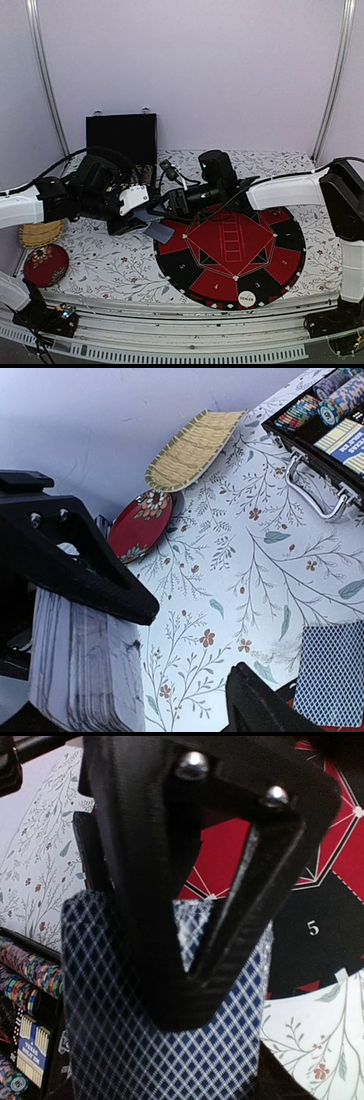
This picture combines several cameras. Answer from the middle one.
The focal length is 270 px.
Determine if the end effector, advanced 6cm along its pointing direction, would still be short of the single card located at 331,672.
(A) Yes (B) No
B
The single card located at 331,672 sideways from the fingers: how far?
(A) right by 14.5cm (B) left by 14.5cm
A
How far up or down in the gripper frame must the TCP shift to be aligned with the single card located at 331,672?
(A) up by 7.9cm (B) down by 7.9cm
B
